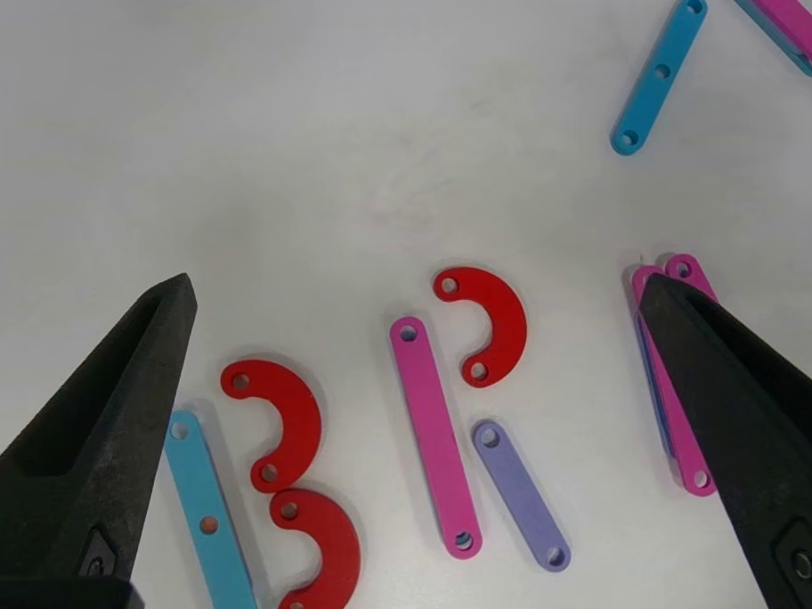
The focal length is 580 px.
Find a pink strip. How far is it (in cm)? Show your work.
Pixel: (429, 415)
Endpoints: (403, 318), (467, 557)
Apparent size = √((467 - 403)² + (557 - 318)²) = 247 px
True size ≈ 13.2 cm
Distance = focal length × true size / apparent size = 580 × 13.2 / 247 = 31.0 cm
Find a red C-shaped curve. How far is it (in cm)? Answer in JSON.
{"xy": [263, 379], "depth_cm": 30.8}
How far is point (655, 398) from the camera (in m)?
0.326
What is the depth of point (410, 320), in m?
0.316
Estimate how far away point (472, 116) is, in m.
0.346
